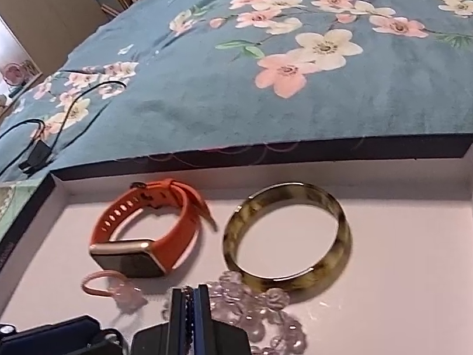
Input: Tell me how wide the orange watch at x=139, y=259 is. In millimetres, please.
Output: The orange watch at x=139, y=259: about 64 mm.
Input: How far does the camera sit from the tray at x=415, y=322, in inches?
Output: I'd estimate 4.5 in.
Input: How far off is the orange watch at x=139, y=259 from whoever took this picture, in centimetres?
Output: About 18.1 cm.
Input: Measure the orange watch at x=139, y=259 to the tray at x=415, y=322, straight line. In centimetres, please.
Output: I'd say 13.2 cm.
